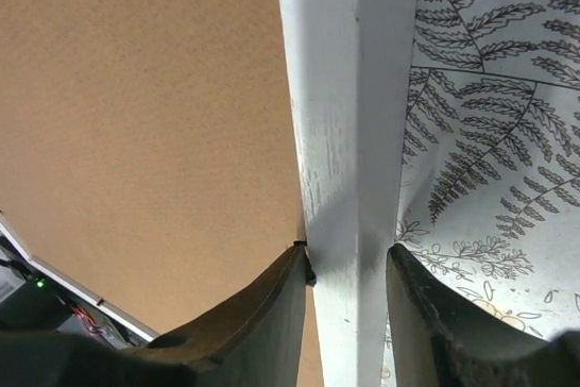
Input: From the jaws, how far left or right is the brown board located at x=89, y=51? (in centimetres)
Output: 8.4 to the left
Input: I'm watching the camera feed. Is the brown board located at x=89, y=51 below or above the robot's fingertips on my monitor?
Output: above
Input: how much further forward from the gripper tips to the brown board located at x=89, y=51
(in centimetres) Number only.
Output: 4.9
